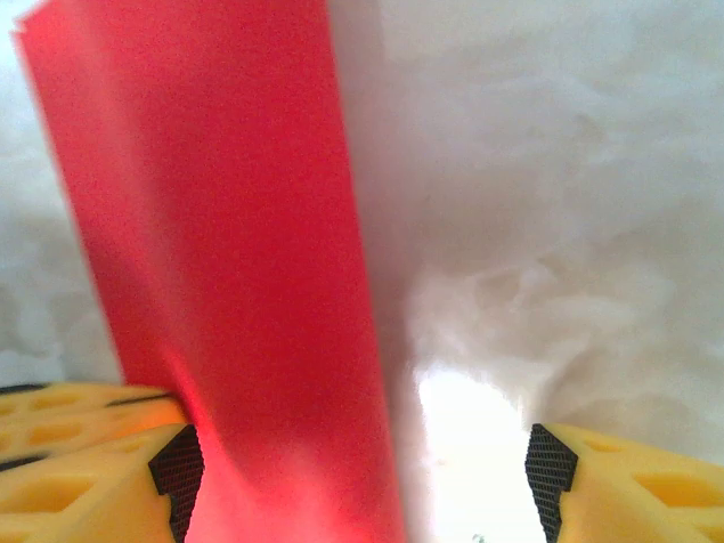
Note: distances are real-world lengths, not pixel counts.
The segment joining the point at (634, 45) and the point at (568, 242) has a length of 1.3 inches.
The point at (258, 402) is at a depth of 4.3 inches.
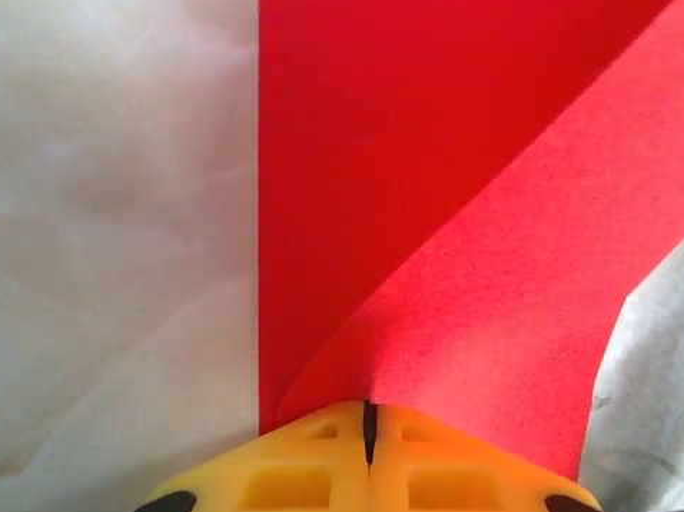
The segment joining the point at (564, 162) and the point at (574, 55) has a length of 0.8 inches.
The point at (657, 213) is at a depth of 5.1 inches.
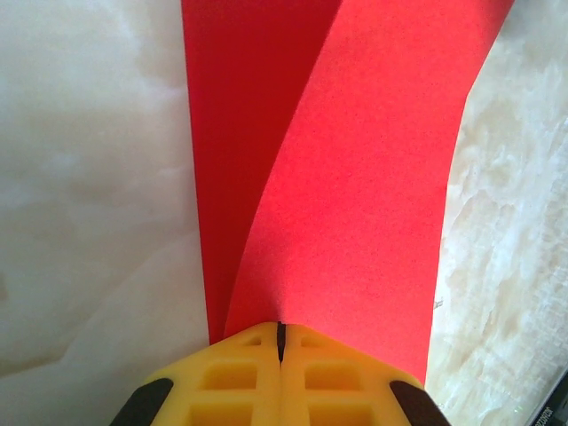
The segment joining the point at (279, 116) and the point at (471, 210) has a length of 4.5 inches.
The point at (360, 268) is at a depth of 4.3 inches.
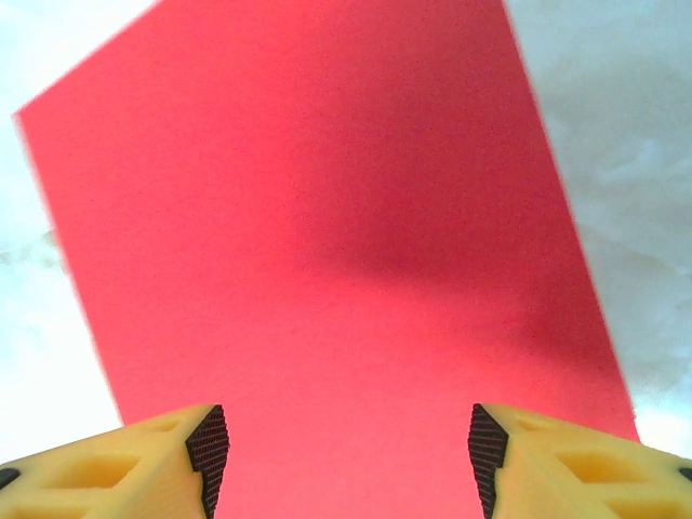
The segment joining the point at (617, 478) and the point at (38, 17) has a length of 9.0 inches.
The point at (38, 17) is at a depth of 6.4 inches.
